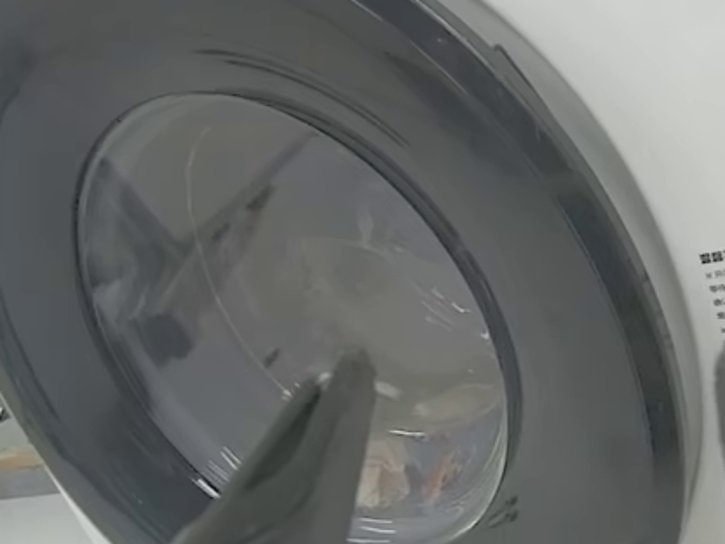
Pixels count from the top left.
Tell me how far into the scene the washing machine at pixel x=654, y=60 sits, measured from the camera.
Its depth is about 0.322 m.
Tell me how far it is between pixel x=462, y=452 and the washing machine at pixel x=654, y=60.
Looks like 0.263 m.
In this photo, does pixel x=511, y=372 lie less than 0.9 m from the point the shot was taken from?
Yes.
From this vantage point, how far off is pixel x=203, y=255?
0.545 m, roughly.
